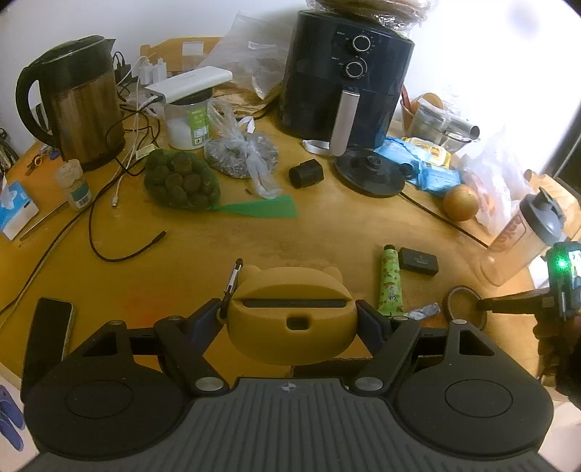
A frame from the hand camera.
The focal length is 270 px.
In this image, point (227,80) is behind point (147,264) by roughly 111 millimetres.
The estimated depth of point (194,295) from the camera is 297 millimetres.
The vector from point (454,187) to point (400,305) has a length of 273 millimetres.
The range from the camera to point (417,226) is 421 millimetres.
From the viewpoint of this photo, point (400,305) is 310 millimetres away.
